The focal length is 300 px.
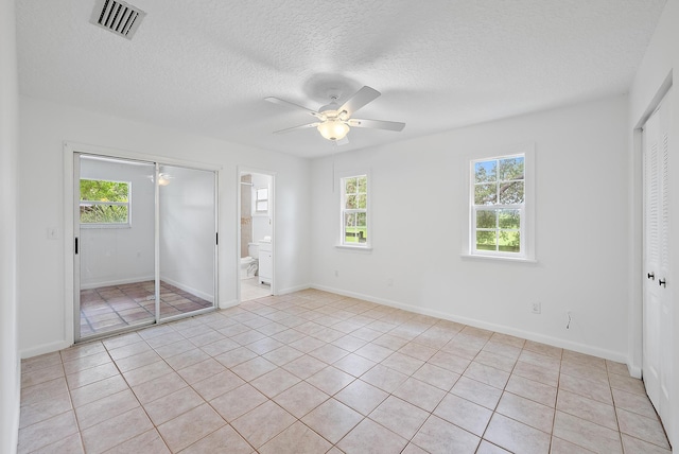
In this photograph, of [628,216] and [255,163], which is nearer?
[628,216]

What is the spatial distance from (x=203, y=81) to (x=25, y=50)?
1.15 m

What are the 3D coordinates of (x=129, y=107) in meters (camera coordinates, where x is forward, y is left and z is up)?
(3.17, 2.24, 1.28)

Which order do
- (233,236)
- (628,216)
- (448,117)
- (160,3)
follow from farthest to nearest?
(233,236) → (448,117) → (628,216) → (160,3)

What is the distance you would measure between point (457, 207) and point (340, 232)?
216cm

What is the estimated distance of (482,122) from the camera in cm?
359

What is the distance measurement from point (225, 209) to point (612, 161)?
15.3ft

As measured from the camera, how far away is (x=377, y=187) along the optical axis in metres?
4.72

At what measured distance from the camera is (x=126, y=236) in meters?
3.77

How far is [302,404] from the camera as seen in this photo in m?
2.18

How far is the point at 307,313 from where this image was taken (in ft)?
14.0

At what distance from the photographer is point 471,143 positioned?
147 inches

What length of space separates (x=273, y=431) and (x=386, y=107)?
3.01 m

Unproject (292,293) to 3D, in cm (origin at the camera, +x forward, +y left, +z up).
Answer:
(541, 86, -121)

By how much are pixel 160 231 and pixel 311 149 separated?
2.56 meters

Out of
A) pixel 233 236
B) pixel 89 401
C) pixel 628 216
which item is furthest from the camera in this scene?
pixel 233 236

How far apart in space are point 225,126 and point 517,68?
10.6ft

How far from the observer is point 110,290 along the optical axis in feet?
11.9

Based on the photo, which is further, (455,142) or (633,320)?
(455,142)

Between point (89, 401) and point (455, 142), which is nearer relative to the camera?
point (89, 401)

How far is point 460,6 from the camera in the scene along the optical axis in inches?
66.6

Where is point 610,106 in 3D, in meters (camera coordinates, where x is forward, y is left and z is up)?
(2.85, -2.61, 1.16)

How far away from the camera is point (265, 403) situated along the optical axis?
7.20 feet
